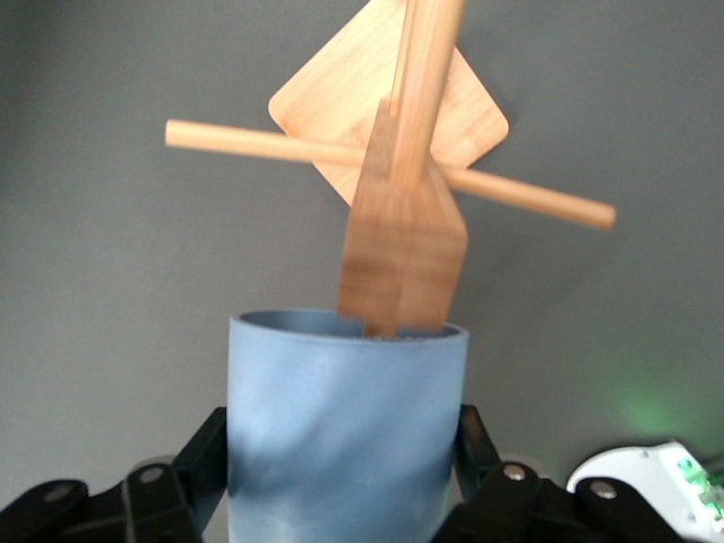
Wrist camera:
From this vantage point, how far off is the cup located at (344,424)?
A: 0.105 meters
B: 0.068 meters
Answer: A
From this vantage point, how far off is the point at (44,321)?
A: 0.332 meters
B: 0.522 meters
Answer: B
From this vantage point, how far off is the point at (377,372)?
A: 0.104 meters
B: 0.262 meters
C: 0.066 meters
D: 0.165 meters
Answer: A
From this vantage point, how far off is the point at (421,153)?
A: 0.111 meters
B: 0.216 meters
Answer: A
